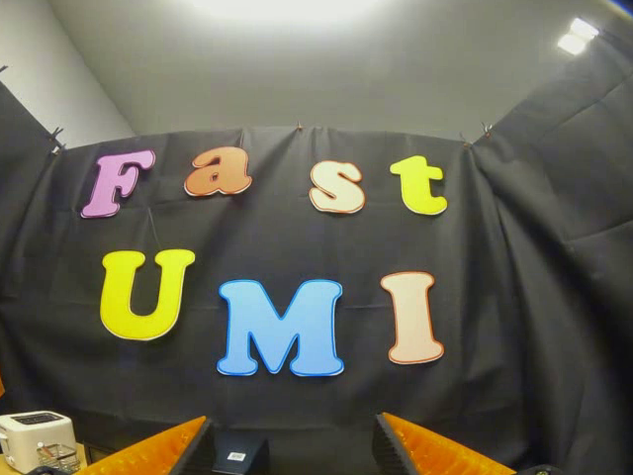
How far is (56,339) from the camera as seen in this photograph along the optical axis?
0.731m

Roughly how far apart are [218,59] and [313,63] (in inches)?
25.49

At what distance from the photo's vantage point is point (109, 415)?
0.650 meters

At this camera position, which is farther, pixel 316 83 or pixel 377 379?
pixel 316 83

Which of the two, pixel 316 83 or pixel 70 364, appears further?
pixel 316 83

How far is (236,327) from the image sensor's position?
81.0cm

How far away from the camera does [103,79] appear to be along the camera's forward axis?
174.5 cm

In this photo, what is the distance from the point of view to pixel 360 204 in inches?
40.50

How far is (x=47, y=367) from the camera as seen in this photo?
68.6 centimetres

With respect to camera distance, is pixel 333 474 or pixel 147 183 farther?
pixel 147 183

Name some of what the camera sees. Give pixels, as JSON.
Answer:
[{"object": "toaster", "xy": [33, 438]}]

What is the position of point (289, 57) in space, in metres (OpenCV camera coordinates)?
(-0.154, -1.435, 1.879)

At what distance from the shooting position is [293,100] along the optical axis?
224.4 cm

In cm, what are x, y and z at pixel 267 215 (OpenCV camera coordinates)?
(-15.2, -8.2, 99.2)

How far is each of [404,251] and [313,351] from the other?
438mm

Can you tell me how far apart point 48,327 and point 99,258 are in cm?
33.2

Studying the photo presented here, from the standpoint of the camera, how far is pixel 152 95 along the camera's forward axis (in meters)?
2.023

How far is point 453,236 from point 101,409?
1.289 metres
